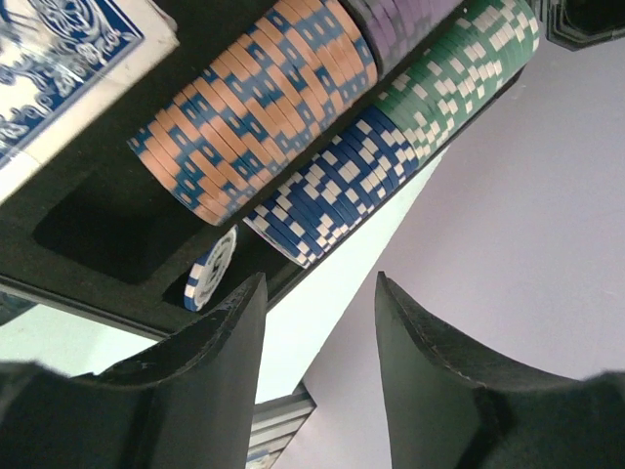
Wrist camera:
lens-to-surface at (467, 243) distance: 33.4 centimetres
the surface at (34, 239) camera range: 11.7 centimetres
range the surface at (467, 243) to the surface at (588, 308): 9.5 centimetres
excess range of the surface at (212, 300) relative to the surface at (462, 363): 11.1 centimetres
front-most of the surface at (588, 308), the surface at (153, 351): the surface at (153, 351)
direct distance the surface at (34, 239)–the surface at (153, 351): 6.0 centimetres
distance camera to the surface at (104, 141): 11.0 centimetres
